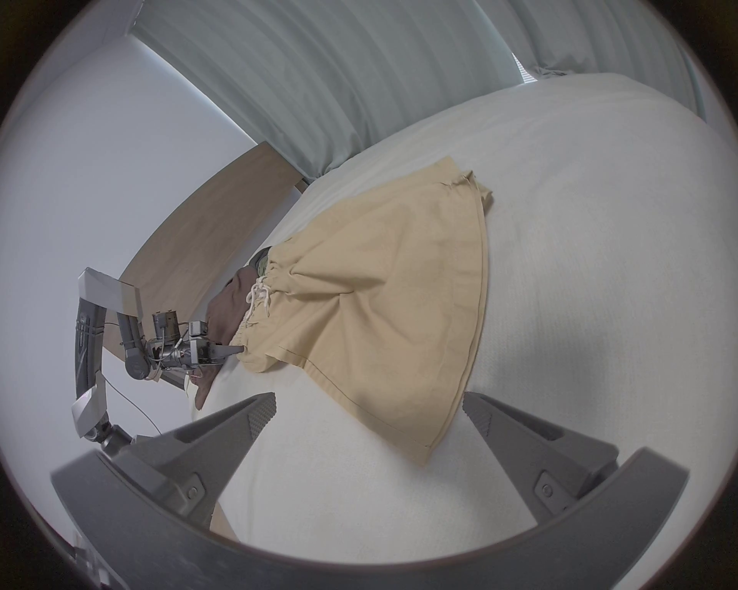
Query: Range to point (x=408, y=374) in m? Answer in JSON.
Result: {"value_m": 0.143}
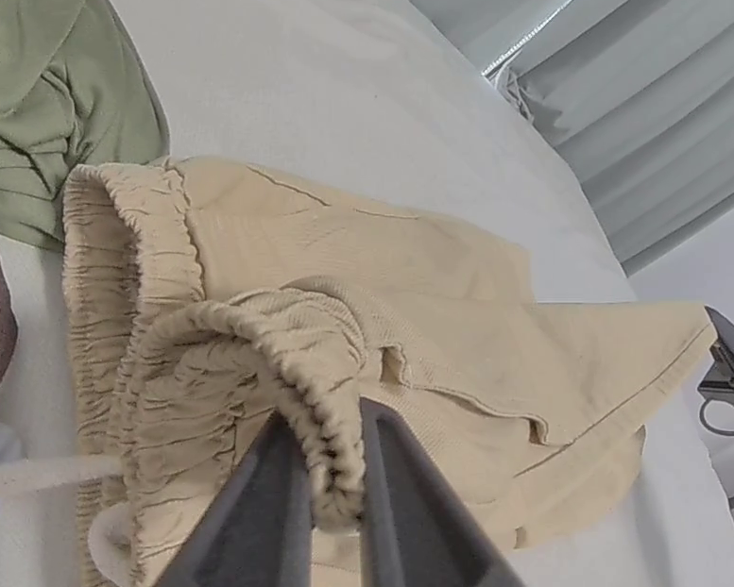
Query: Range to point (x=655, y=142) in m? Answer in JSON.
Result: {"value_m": 1.554}
